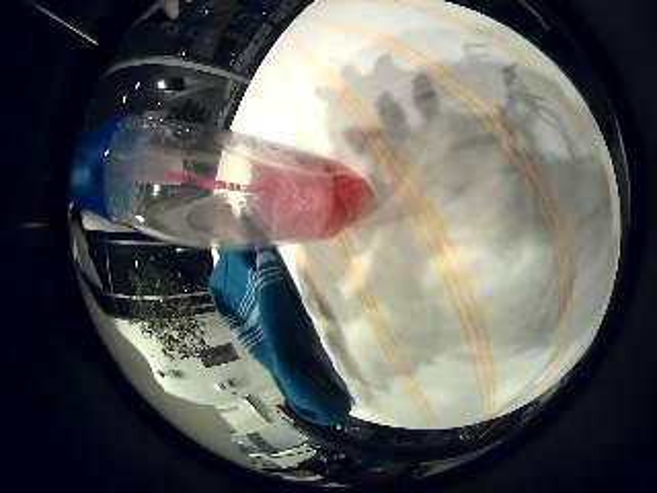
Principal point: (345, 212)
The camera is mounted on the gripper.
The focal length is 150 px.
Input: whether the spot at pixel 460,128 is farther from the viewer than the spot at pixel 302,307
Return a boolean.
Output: false
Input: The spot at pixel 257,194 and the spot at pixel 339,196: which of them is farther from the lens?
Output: the spot at pixel 339,196
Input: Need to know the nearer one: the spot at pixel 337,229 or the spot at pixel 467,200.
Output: the spot at pixel 467,200
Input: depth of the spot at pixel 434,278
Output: 81 millimeters
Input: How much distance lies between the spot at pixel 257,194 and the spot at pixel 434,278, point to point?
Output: 102 millimeters
